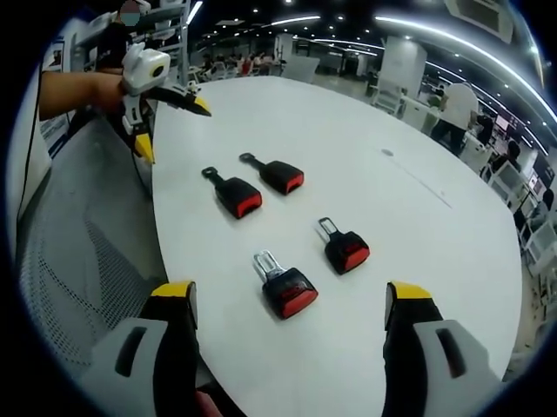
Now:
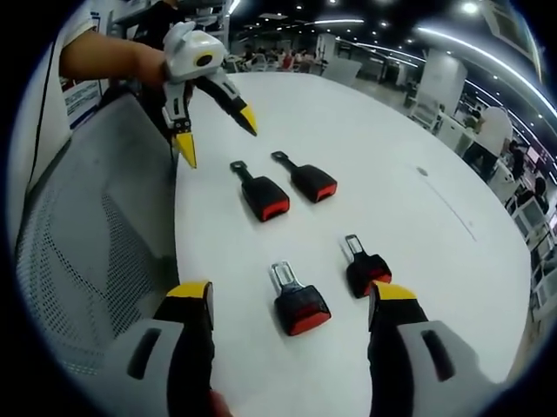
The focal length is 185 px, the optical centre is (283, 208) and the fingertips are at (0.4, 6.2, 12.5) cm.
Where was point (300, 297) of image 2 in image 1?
[285, 281]
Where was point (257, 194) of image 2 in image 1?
[230, 194]
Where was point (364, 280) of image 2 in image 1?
[342, 256]
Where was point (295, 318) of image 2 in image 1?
[284, 300]
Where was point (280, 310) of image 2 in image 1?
[269, 296]
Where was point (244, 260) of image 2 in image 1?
[227, 255]
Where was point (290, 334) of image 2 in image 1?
[283, 318]
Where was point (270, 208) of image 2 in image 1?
[243, 205]
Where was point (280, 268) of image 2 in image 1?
[262, 258]
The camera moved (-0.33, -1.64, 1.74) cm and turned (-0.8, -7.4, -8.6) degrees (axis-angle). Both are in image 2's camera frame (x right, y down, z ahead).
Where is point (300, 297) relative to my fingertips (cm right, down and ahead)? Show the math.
In image 1: (285, 281)
Lens distortion: too large to triangulate
Estimated depth ≈ 17.9 cm
Right of the camera ≈ 1.8 cm
Down from the camera ≈ 9.4 cm
Offset = (right, down, depth) - fingertips = (1.8, 9.4, 17.9) - (0.4, 6.2, 12.5) = (1.4, 3.2, 5.4) cm
Is that point where the fingertips would close? no
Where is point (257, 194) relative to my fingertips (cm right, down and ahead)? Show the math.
In image 1: (230, 194)
Lens distortion: small
With the camera's turn undone = (230, 194) rotated by (0.8, 7.4, 8.6) degrees = (258, 186)
Parallax in y = 186 - 194 = -8 px, too small to triangulate
Estimated depth ≈ 27.2 cm
Right of the camera ≈ -4.0 cm
Down from the camera ≈ -2.1 cm
Offset = (right, down, depth) - fingertips = (-4.0, -2.1, 27.2) - (0.4, 6.2, 12.5) = (-4.4, -8.3, 14.7) cm
Is that point where the fingertips would close? no
